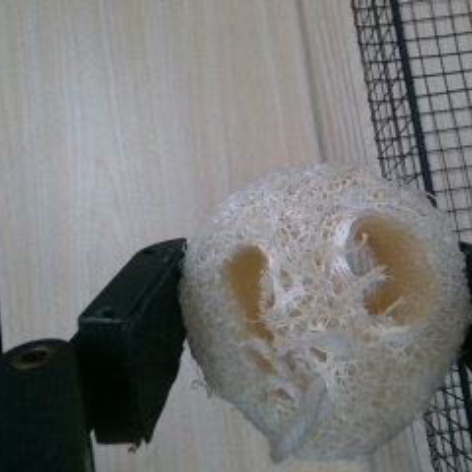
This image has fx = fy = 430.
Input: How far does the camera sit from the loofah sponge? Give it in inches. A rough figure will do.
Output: 3 inches
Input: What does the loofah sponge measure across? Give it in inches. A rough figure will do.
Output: 2 inches
